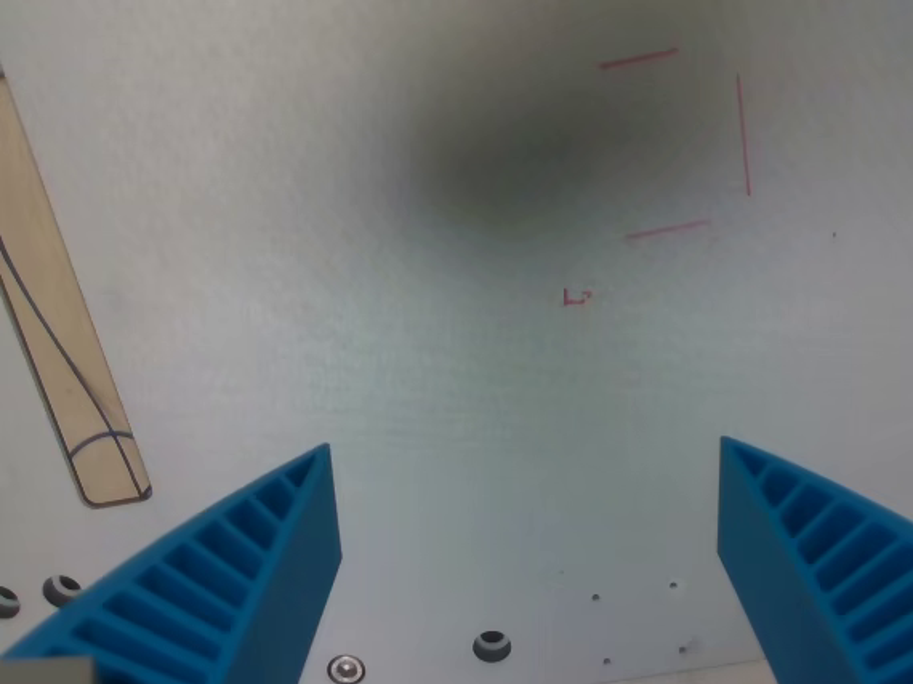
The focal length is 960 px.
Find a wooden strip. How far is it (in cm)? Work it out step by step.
Pixel: (64, 337)
Opposite edges: (9, 308), (77, 283)
Size in pixels = √((77 − 9)² + (308 − 283)²) = 72 px
True size ≈ 3.0 cm
Depth = focal length × true size ÷ size in pixels = 960 × 3.0 ÷ 72 = 40.0 cm
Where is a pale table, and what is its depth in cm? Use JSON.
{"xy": [481, 401], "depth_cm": 41.5}
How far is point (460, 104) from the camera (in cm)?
36.5
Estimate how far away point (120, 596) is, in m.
0.111
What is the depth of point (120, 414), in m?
0.415
